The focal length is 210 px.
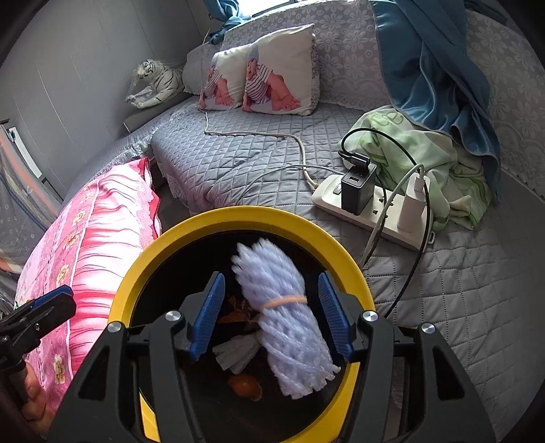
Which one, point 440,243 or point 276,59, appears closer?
point 440,243

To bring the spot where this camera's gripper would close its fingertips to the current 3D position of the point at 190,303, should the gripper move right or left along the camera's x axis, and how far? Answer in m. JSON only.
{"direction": "left", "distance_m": 0.040}

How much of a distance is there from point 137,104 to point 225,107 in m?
1.269

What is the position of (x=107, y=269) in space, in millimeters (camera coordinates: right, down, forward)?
(-252, 74, 240)

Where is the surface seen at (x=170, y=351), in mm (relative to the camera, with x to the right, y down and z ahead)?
(-35, 45, 55)

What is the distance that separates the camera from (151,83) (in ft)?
4.651

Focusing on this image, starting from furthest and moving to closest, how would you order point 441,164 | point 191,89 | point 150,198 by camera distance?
point 191,89 > point 150,198 > point 441,164

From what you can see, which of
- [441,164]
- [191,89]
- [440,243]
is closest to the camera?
[440,243]

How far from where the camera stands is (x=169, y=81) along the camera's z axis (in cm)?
151.0

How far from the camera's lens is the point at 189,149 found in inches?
25.85

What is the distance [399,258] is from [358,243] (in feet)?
0.211

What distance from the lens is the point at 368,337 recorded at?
6.7cm

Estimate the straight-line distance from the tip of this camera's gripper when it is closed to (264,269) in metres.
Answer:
0.040

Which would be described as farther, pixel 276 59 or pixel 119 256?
pixel 276 59

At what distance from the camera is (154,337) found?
6.1 centimetres

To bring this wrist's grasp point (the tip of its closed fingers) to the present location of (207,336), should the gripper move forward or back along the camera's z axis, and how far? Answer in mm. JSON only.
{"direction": "back", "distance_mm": 48}

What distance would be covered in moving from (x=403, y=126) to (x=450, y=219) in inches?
8.15

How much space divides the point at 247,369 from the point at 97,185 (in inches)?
21.92

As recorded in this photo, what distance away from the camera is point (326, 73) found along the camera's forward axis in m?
0.634

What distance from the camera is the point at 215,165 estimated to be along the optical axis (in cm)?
52.9

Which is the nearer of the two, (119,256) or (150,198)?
(119,256)

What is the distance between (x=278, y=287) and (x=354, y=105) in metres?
0.736

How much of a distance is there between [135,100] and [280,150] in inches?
73.09

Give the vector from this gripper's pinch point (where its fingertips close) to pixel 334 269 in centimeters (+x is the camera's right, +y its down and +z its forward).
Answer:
(5.1, 0.4, 4.0)

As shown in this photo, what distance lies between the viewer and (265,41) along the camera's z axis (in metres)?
0.608

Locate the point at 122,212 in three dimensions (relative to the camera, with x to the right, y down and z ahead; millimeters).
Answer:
(-311, -18, 354)

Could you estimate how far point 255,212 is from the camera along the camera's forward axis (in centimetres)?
22.7
